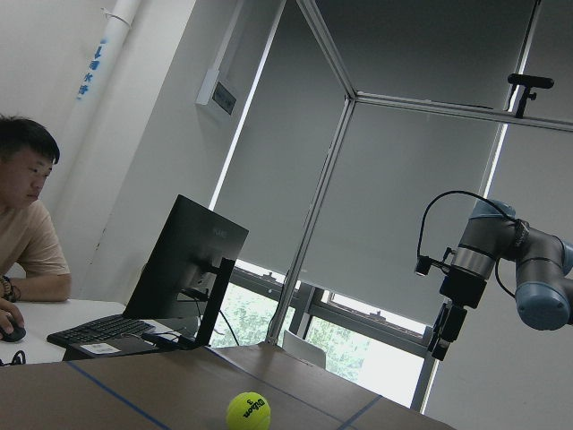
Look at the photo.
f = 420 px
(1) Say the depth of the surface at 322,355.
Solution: Approx. 6.6 feet
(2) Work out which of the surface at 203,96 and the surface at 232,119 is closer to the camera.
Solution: The surface at 203,96
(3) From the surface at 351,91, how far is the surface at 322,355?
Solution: Approx. 4.1 feet
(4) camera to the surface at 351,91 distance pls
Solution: Approx. 4.8 feet
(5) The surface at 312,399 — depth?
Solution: Approx. 3.1 feet
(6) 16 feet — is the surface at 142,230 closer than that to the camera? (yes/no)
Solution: Yes
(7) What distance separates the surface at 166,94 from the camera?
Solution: Approx. 7.6 feet
